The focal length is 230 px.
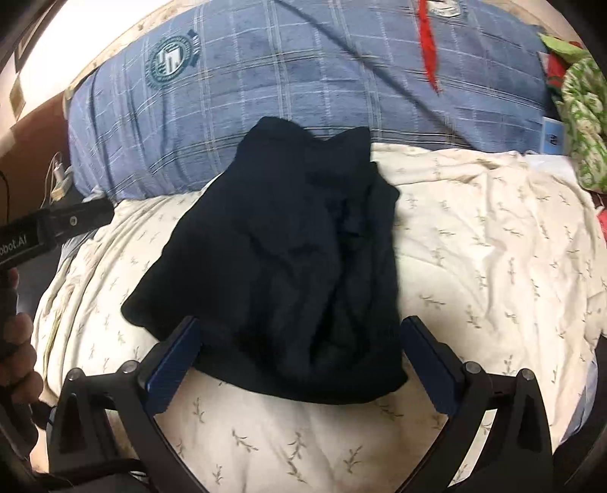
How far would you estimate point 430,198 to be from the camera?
0.26 meters

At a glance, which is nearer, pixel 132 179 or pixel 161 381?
pixel 161 381

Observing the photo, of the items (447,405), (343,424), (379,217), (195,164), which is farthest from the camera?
(195,164)

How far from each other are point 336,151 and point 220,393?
0.842 feet

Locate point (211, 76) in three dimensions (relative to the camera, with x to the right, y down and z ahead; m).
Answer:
(-0.177, -0.345, 0.342)

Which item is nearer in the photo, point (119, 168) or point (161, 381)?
point (161, 381)

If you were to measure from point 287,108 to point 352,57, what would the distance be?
156 mm

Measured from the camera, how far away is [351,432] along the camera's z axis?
124 mm

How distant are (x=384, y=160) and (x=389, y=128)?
0.10 metres

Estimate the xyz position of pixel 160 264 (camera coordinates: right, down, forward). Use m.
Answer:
(-0.128, 0.013, 0.186)

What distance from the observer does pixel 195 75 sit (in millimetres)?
339

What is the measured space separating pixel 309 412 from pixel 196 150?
479 millimetres

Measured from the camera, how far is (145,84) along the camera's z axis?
0.34m

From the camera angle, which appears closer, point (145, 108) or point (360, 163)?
point (360, 163)

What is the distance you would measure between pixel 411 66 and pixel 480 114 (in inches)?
6.67

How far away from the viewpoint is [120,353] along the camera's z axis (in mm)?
203

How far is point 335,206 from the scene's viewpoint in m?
0.20

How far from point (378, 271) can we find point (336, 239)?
42mm

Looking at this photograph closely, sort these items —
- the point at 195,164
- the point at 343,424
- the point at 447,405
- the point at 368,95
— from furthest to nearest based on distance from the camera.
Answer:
the point at 195,164
the point at 368,95
the point at 343,424
the point at 447,405

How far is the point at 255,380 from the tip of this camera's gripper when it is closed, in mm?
68

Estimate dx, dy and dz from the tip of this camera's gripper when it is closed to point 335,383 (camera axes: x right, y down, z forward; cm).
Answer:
(2.2, 5.3, 0.9)

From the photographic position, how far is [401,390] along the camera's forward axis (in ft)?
0.44

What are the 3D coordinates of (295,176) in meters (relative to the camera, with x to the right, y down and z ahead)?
(-0.005, -0.075, 0.228)

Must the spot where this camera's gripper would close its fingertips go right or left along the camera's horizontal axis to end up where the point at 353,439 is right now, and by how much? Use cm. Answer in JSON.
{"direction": "right", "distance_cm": 3.5}

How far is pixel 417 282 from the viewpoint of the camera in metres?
0.19

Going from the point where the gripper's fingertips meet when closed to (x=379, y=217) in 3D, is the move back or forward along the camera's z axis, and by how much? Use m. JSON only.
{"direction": "forward", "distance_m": 0.058}

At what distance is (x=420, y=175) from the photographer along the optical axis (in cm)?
28.5
